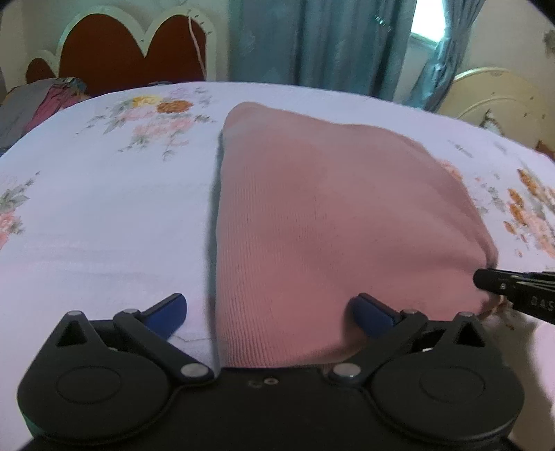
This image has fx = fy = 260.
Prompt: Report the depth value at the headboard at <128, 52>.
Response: ~97.0 centimetres

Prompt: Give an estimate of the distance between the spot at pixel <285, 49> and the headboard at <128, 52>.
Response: ~84.6 centimetres

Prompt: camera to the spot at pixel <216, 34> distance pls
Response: ~99.0 centimetres

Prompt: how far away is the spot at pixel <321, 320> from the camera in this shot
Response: ~13.0 centimetres

